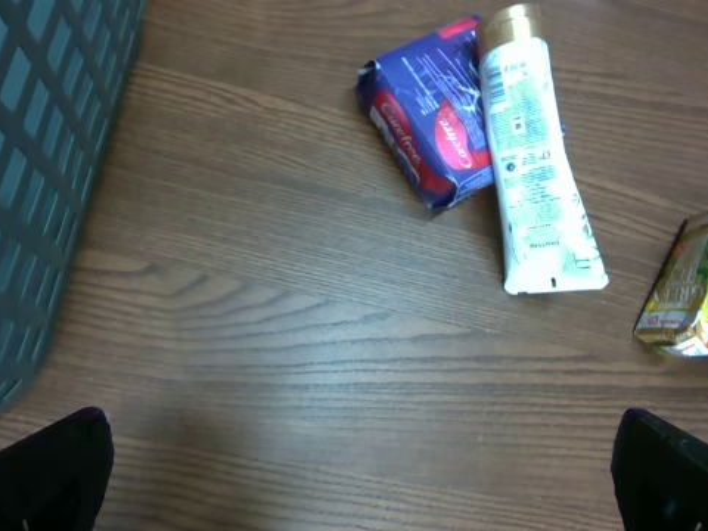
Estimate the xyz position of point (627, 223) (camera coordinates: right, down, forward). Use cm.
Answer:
(24.9, -3.8, 43.3)

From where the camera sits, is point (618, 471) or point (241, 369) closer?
point (618, 471)

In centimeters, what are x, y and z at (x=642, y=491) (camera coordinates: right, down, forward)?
(4.9, 3.8, 8.0)

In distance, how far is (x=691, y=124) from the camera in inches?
18.63

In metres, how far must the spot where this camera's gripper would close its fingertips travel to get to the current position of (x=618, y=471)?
0.05

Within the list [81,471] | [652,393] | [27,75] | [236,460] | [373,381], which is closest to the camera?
[81,471]

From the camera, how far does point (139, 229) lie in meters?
0.36

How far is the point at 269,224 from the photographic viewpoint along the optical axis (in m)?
0.38

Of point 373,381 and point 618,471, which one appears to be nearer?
point 618,471

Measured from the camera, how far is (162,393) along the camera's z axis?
33.4 centimetres

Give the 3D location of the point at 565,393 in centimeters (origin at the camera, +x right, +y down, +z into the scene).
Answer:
(17.1, 10.3, 38.4)

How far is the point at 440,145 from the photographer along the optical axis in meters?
0.35

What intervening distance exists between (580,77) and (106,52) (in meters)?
0.41

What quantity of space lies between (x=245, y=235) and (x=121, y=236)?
90mm

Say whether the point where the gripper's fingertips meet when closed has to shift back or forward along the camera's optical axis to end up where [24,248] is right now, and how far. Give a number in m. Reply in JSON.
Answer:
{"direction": "forward", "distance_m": 0.159}

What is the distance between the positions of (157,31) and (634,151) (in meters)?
0.45

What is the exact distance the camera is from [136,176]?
36.6cm

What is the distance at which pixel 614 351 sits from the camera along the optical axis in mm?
400

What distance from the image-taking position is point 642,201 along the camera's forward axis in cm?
44.1

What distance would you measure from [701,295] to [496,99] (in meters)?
0.22

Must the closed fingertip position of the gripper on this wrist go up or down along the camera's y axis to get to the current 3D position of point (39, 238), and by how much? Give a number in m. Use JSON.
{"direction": "up", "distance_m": 0.049}

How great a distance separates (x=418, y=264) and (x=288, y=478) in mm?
187

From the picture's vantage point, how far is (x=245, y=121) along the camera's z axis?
39.2 centimetres

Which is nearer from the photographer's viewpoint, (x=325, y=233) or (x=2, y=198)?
(x=2, y=198)

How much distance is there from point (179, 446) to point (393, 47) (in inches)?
14.70

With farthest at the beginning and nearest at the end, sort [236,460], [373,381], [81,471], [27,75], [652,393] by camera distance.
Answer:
[652,393] → [373,381] → [236,460] → [27,75] → [81,471]

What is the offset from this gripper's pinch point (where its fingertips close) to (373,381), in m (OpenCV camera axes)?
(0.016, 0.053, 0.266)
